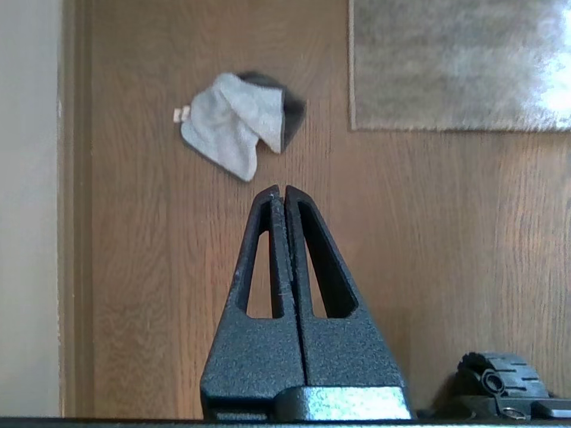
Q1. What's the distance from my viewpoint to the surface at (x=546, y=197)?
A1. 63.6 cm from the camera.

Q2. What's the distance between the surface at (x=157, y=247) and the surface at (x=549, y=374)?
A2. About 63.8 cm apart.

Q3. is the surface at (x=505, y=220) closer than 29 cm to the camera
A3. no

Q4. From where this photo was taken, how far away is the surface at (x=398, y=35)?
A4. 60.4 cm from the camera.

Q5. Determine whether the surface at (x=455, y=390) is located at a distance greater than 30 cm from the camera.
A5. yes

Q6. How far is the surface at (x=448, y=370) away from the surface at (x=505, y=220)?
A6. I'd say 24.8 cm.

Q7. Say the depth of the surface at (x=549, y=374).
A7. 63.6 cm.

